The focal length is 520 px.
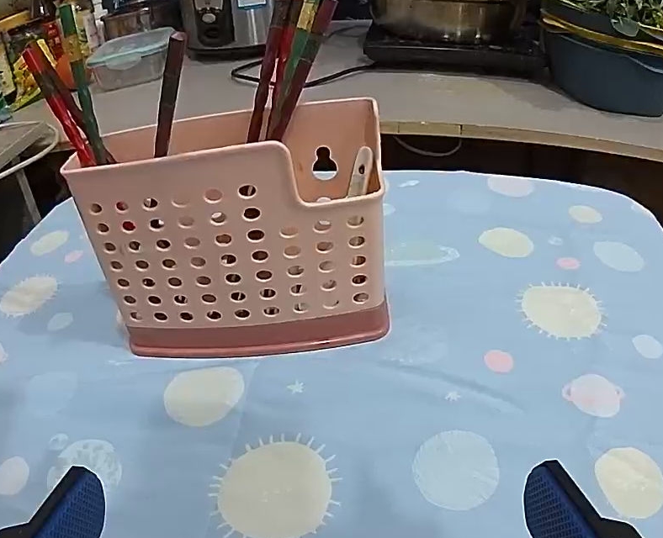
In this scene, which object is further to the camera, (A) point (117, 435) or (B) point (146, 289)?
(B) point (146, 289)

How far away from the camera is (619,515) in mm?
223

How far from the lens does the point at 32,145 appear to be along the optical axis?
25.39 inches

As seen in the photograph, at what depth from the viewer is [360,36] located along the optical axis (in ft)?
3.189

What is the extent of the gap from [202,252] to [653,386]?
302mm

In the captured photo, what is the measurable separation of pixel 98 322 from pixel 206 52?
2.122 feet

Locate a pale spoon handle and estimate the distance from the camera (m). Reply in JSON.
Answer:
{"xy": [359, 175], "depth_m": 0.332}

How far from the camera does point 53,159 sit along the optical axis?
781 mm

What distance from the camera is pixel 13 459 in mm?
280

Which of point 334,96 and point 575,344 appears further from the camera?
point 334,96

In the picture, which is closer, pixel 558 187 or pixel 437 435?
pixel 437 435

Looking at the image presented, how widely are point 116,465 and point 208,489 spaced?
0.063m

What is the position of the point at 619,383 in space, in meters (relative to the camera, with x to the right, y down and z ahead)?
(0.188, 0.070, 0.296)

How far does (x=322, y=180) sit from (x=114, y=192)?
134 mm

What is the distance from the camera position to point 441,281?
393 mm

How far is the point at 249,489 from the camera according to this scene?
0.855 feet

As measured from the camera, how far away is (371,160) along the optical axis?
325 mm

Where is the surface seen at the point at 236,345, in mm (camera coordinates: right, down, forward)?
(-64, 51, 344)
